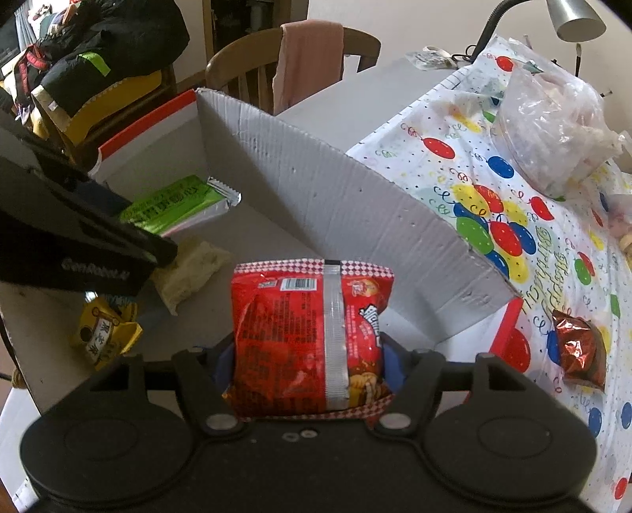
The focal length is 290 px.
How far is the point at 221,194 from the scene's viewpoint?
184 millimetres

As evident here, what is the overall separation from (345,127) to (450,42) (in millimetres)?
632

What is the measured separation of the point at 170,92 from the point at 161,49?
0.351 meters

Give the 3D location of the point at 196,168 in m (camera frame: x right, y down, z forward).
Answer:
(-0.108, -0.096, 0.257)

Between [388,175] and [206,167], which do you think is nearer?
[206,167]

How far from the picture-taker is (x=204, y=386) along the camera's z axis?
0.070 metres

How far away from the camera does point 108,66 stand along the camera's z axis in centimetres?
91.2

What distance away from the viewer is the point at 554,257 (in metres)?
0.291

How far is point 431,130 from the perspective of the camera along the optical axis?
36.7cm

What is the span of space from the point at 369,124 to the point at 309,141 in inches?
9.16

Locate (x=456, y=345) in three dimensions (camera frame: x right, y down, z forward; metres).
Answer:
(0.102, 0.054, 0.182)

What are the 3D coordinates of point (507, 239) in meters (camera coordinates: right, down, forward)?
(0.235, -0.034, 0.292)

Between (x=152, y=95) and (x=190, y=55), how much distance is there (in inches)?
16.35

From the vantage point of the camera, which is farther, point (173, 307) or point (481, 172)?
point (481, 172)

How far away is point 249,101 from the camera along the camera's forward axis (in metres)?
0.564

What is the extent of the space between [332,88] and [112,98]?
4.678ft

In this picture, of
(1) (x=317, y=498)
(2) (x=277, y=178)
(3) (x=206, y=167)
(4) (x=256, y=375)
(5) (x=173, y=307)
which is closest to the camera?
(1) (x=317, y=498)

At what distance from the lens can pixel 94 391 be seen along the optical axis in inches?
2.36

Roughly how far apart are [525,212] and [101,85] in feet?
5.520

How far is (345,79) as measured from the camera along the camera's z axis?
0.421 metres

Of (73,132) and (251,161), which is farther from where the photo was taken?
(73,132)

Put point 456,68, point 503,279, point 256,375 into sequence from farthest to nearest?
point 456,68 → point 503,279 → point 256,375

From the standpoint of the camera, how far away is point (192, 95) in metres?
0.194
